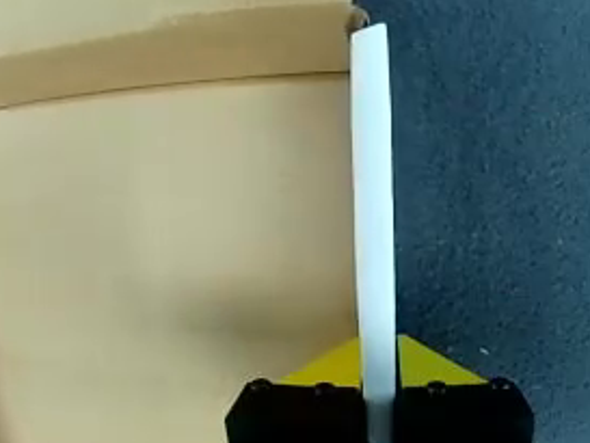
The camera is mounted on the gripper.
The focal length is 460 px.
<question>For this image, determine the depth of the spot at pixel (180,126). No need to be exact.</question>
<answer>4 inches</answer>
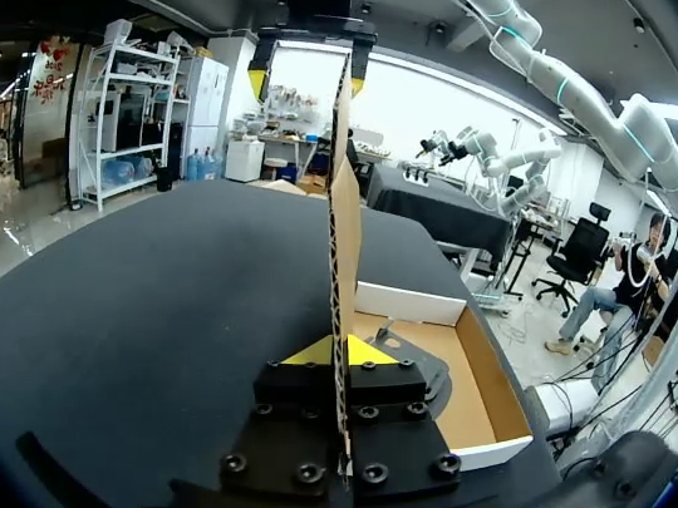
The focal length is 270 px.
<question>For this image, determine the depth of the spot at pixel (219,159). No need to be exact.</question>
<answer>139 inches</answer>
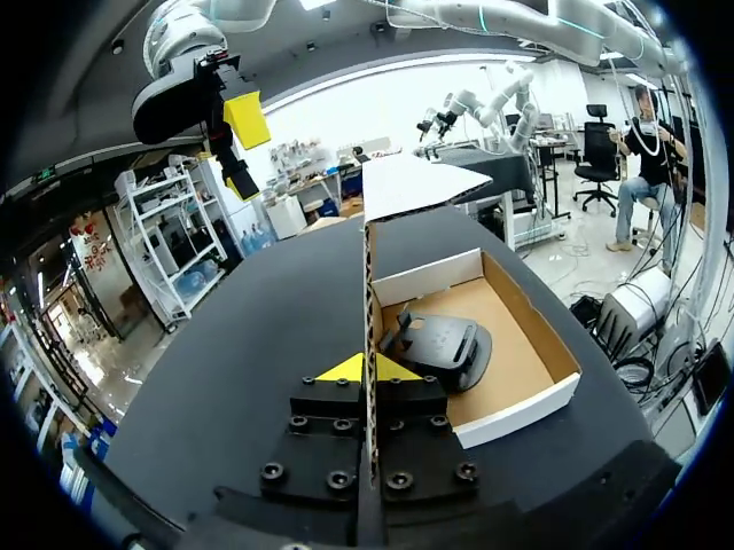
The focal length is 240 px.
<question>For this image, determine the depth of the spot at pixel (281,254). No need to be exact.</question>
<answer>25 inches</answer>
